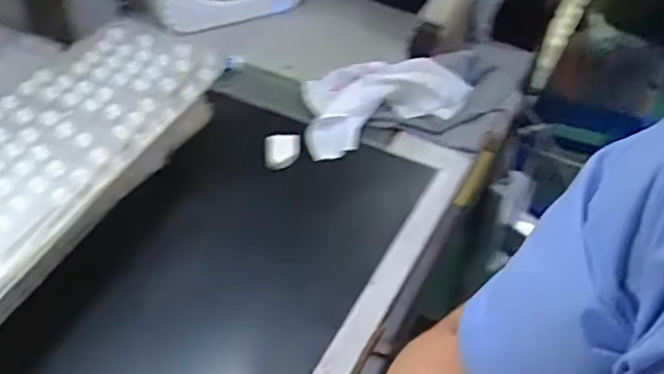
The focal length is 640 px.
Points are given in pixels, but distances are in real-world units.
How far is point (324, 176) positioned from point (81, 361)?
10.67 inches

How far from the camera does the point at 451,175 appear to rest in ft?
2.047

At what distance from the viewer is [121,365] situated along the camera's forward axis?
515mm

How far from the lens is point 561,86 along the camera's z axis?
1504 mm

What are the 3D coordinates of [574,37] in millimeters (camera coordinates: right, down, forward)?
(564, -346, 1481)

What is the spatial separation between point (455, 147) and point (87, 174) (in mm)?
375

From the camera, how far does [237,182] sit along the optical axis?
61.7cm

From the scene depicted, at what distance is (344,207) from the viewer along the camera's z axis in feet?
2.048

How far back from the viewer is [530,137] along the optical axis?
43.38 inches

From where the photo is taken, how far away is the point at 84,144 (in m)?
0.483

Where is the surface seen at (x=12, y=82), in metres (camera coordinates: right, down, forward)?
(-0.304, -0.099, 0.604)

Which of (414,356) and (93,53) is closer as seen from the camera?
(414,356)

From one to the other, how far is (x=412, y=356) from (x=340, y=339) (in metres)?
0.086

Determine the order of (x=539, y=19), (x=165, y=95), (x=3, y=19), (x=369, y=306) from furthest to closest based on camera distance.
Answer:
(x=539, y=19), (x=3, y=19), (x=165, y=95), (x=369, y=306)

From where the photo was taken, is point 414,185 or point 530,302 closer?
point 530,302

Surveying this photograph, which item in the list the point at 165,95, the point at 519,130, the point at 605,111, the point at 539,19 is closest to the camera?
the point at 165,95

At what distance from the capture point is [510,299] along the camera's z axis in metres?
0.342

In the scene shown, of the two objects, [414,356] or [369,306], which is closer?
[414,356]

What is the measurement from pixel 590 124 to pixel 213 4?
1117mm

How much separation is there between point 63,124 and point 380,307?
28.5 centimetres

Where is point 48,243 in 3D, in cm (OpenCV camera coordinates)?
(-19.2, 3.8, 43.2)

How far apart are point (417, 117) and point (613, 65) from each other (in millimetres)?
1065

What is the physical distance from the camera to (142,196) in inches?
21.63
